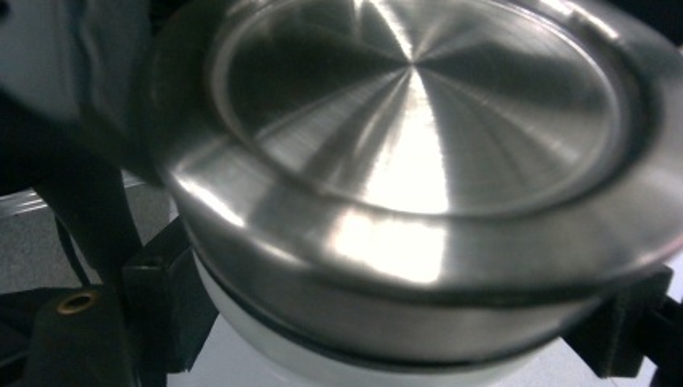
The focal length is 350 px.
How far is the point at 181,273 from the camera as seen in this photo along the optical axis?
0.073 meters

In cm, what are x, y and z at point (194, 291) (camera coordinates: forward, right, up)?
(7.8, -3.3, -2.2)

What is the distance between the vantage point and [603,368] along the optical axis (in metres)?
0.079

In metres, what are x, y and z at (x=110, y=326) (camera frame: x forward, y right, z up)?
(0.062, -0.041, -0.024)

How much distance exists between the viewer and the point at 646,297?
0.070m

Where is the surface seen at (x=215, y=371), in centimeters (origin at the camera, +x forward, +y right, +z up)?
(17.4, -6.3, -8.9)

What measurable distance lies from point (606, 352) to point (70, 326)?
109 millimetres

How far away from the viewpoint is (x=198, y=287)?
0.080 m

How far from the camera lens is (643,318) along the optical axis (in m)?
0.073

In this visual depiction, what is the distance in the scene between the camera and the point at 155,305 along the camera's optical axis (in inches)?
2.79

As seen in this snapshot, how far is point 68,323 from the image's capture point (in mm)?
62

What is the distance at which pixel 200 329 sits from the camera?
0.083m

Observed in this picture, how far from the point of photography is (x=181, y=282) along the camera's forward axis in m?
0.073
